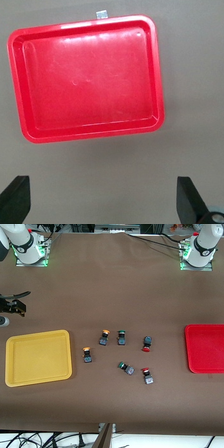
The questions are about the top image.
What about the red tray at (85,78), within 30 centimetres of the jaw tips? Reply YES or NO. NO.
